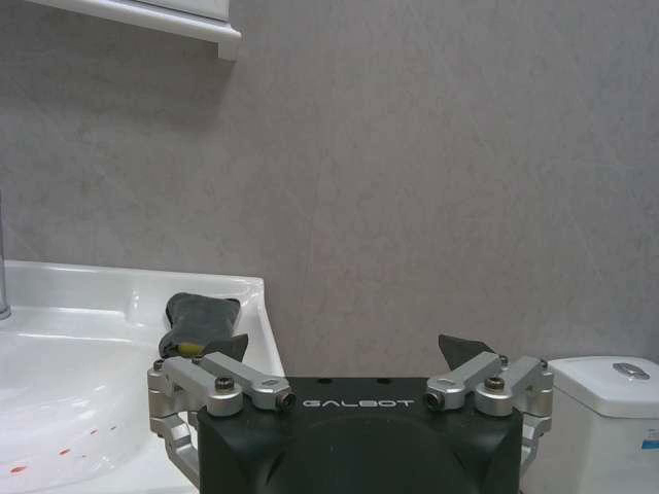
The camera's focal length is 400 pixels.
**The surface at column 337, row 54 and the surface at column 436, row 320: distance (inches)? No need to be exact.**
22

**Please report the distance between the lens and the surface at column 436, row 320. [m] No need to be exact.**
0.86

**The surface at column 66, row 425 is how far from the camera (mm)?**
519

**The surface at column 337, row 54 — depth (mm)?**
691

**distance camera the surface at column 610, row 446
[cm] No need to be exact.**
81

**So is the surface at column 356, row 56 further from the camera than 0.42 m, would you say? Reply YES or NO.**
YES.

